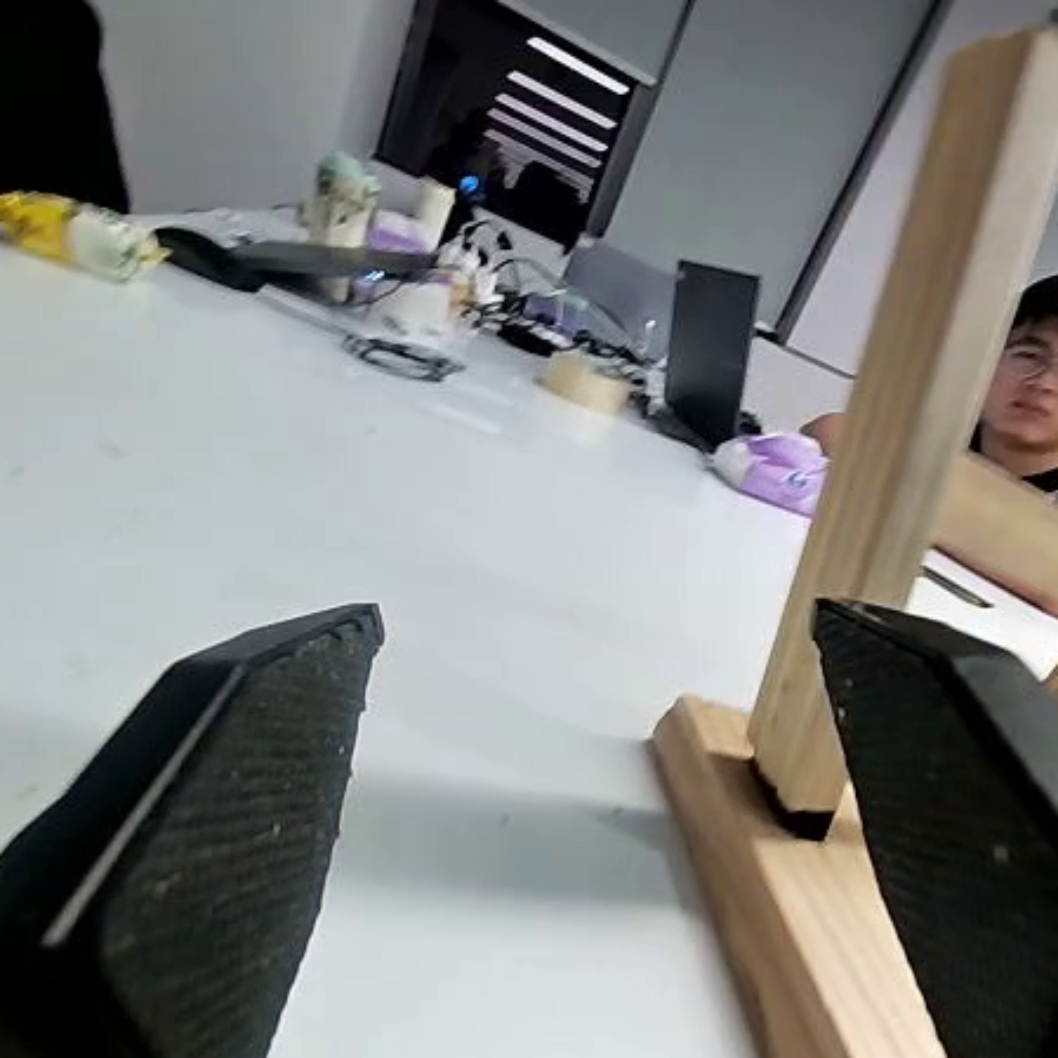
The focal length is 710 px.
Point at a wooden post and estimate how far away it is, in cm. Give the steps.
Pixel: (1014, 90)
Edge pixels: (792, 829), (1032, 32)
Size in pixels = √((1032 − 792)² + (829 − 32)²) = 832 px
True size ≈ 21.9 cm
Distance = focal length × true size / size in pixels = 710 × 21.9 / 832 = 18.7 cm
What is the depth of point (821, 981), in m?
0.18
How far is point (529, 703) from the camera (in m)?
0.27
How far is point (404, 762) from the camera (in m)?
0.21
